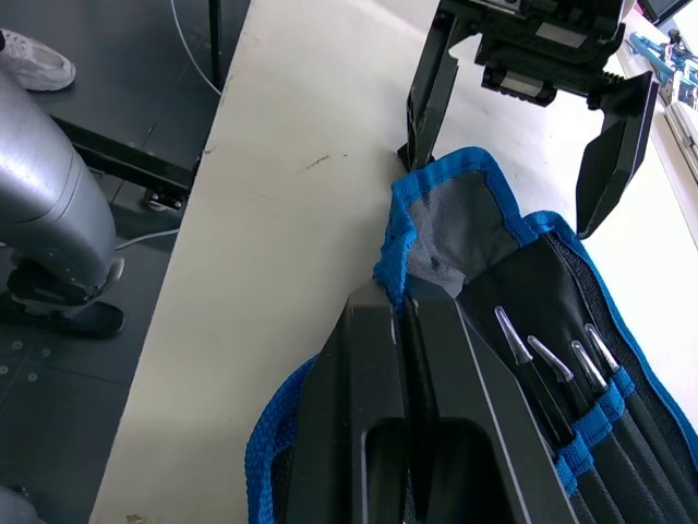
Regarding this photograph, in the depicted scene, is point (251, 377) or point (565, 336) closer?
point (251, 377)

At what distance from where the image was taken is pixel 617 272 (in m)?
0.239

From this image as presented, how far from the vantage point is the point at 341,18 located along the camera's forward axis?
9.01 inches

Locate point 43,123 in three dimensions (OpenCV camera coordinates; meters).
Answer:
(-0.230, -0.101, 0.318)

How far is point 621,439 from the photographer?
0.508 feet

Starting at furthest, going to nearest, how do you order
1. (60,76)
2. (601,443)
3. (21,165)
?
1. (60,76)
2. (21,165)
3. (601,443)

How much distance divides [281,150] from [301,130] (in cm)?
1.6

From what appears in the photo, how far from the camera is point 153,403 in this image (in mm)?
105

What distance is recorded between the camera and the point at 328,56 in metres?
0.208

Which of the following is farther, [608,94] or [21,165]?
[21,165]

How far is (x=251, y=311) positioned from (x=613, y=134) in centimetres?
16.7

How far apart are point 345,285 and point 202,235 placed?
0.166ft

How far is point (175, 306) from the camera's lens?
0.389ft

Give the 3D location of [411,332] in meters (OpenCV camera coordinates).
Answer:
(0.011, 0.012, 0.072)

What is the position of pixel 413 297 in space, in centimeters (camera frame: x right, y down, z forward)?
(1.2, 0.7, 7.9)

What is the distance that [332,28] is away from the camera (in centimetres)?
22.0

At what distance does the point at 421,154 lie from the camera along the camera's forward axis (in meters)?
0.182

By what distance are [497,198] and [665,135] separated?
0.361 metres

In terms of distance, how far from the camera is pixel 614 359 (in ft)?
0.551

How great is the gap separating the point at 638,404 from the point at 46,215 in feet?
1.333

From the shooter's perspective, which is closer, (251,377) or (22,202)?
(251,377)

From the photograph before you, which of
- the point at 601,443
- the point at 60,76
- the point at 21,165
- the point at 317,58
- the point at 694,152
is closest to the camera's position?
the point at 601,443
